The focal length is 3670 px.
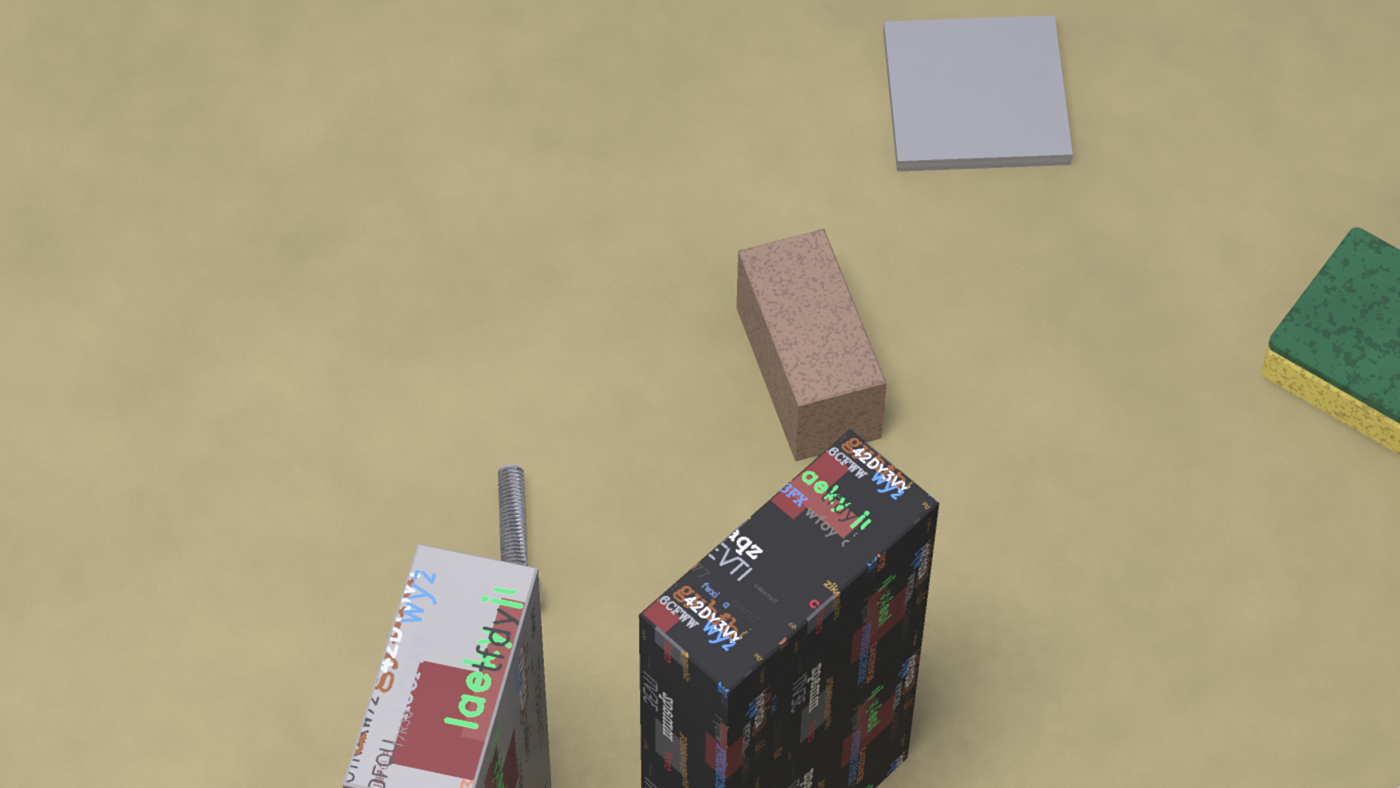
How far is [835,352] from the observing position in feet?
4.38

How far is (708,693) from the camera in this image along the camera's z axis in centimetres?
111.8

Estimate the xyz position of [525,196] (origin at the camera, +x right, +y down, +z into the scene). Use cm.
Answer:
(-6.7, -7.6, 141.9)

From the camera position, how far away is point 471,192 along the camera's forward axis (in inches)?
55.91

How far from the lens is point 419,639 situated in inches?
44.21

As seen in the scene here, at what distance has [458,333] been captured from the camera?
4.547 ft

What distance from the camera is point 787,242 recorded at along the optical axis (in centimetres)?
136.0

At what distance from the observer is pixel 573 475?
4.440 feet

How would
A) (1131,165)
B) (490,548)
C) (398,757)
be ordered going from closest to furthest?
1. (398,757)
2. (490,548)
3. (1131,165)

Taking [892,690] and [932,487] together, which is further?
[932,487]

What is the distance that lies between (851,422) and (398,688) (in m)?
0.28

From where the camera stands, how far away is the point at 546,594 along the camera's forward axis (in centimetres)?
132.7

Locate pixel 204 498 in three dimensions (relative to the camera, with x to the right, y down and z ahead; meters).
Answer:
(-0.182, 0.038, 1.347)

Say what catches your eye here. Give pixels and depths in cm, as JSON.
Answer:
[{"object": "tile", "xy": [976, 93], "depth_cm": 143.8}]

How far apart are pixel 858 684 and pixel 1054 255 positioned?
0.27 meters

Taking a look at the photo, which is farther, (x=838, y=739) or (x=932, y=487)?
(x=932, y=487)

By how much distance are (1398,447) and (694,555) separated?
0.864 feet

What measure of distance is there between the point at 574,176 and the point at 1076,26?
21.2 cm
